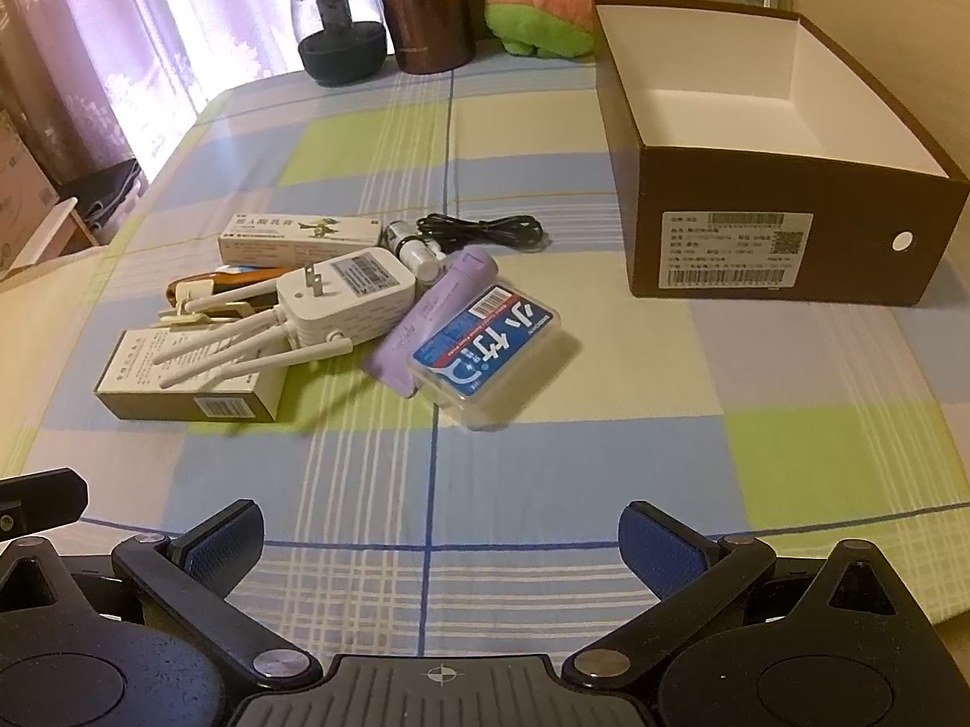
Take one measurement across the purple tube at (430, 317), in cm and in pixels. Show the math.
Real span ≈ 11.3 cm
Edges: (384, 384), (480, 247)
Span in pixels = √((480 − 384)² + (384 − 247)²) = 167 px
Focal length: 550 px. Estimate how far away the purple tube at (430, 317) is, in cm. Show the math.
Distance from the camera = focal length × real span ÷ span in pixels = 550 × 11.3 ÷ 167 = 37.2 cm
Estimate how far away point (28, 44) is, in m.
1.258
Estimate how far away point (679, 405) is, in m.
0.302
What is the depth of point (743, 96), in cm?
50.5
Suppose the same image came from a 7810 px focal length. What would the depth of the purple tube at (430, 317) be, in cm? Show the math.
Distance from the camera = focal length × real span ÷ span in pixels = 7810 × 11.3 ÷ 167 = 528.5 cm
